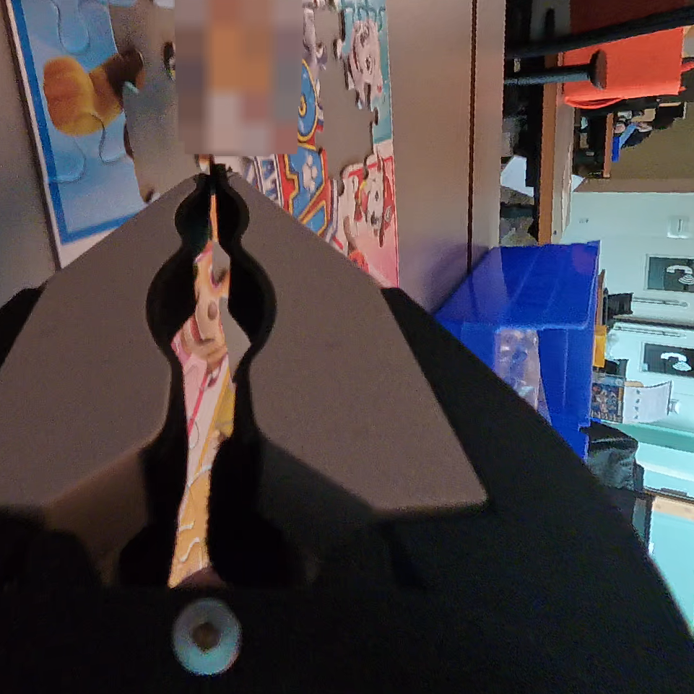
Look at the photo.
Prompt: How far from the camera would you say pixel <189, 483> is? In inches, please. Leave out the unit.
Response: 8.1

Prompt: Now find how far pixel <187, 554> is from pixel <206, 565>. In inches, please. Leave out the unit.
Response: 0.6

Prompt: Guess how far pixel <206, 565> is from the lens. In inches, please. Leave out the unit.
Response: 8.7

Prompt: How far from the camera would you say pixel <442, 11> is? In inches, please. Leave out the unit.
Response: 16.7

